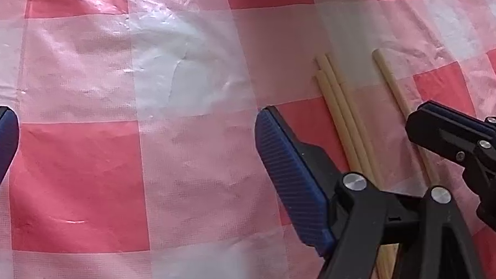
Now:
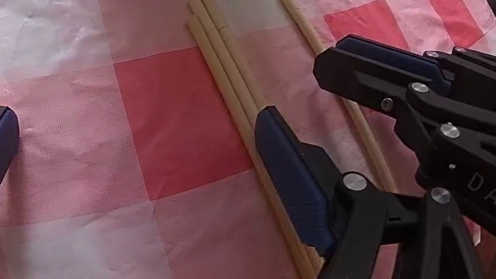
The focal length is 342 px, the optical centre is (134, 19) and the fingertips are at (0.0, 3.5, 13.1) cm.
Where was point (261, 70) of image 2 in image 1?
[368, 120]
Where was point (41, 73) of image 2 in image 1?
[196, 112]
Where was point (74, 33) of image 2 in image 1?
[224, 78]
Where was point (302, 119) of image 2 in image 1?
[395, 163]
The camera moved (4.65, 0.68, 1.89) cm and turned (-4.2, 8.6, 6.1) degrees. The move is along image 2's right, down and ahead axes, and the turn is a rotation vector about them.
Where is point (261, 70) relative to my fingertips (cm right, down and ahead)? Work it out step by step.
Same point in image 1: (368, 120)
Lens distortion: too large to triangulate
Estimated depth ≈ 14.0 cm
Right of the camera ≈ 5.5 cm
Down from the camera ≈ 2.2 cm
Offset = (right, down, depth) - fingertips = (5.5, 2.2, 14.0) - (0.0, 3.5, 13.1) = (5.5, -1.3, 0.9) cm
Is that point where the fingertips would close? no
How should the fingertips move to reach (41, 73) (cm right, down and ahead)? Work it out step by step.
Same point in image 1: (196, 112)
Lens distortion: small
Without the rotation = (196, 112) rotated by (4.2, -8.6, -6.1) degrees = (151, 80)
Shift in x = 151 - 41 = 110 px
Pixels from centre = 151 - 134 = 17 px
Depth = (focal length * move right - pixels from centre * move ahead) / shift = (342 * 4.65 - 17 * 1.89) / 110 = (1590.3 - 32.13) / 110 = 1558.17 / 110 = 14.2 cm
Right of the camera ≈ -4.0 cm
Down from the camera ≈ 2.3 cm
Offset = (right, down, depth) - fingertips = (-4.0, 2.3, 14.2) - (0.0, 3.5, 13.1) = (-4.0, -1.2, 1.1) cm
Is that point where the fingertips would close? maybe
